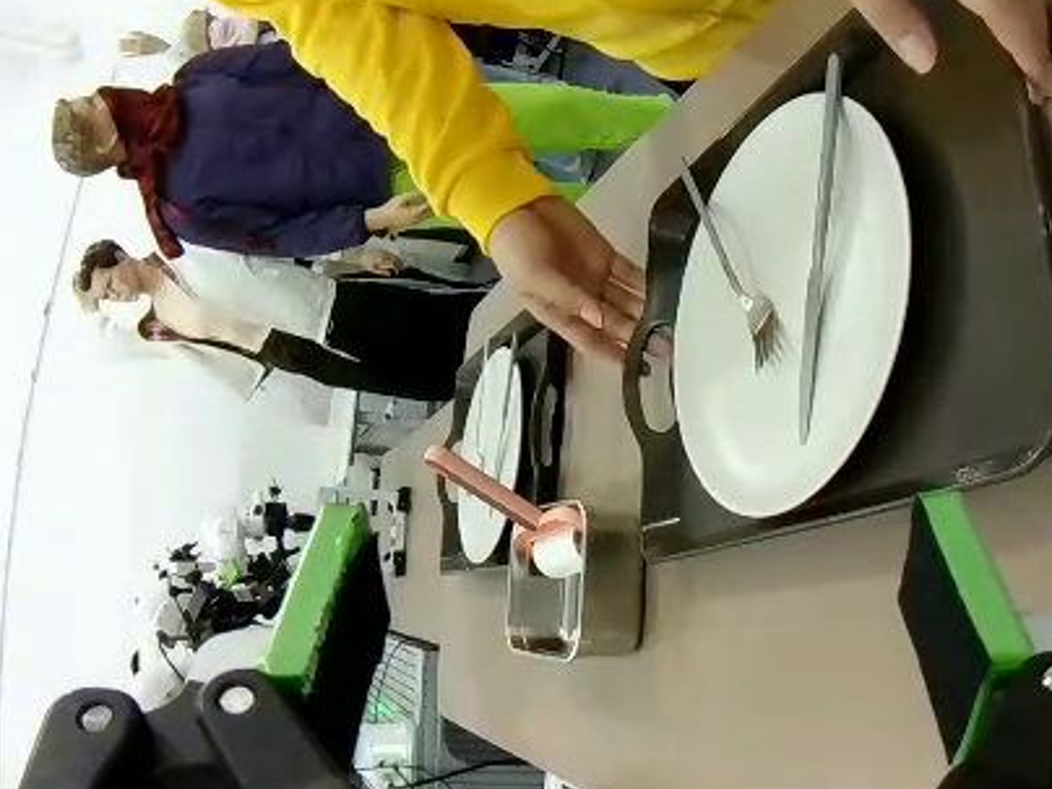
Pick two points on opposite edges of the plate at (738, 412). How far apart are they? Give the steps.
Actual size ≈ 25.5 cm
Opposite edges: (760, 515), (824, 101)
Size in pixels = √((824 - 760)² + (515 - 101)²) = 419 px
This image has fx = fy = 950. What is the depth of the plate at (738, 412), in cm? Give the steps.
Distance from the camera = focal length · actual size / size in pixels = 950 · 25.5 / 419 = 57.8 cm
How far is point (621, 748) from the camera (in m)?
0.68
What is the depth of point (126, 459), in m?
4.18
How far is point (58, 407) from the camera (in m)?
4.08
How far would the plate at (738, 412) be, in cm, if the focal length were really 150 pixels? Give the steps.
Distance from the camera = focal length · actual size / size in pixels = 150 · 25.5 / 419 = 9.1 cm
